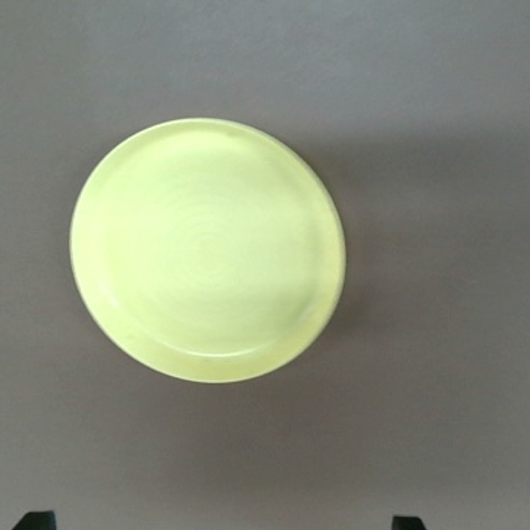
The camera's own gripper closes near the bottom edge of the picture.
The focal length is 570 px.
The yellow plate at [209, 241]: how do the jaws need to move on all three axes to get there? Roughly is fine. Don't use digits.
Left: three centimetres, then up: nine centimetres, then forward: twenty-five centimetres.
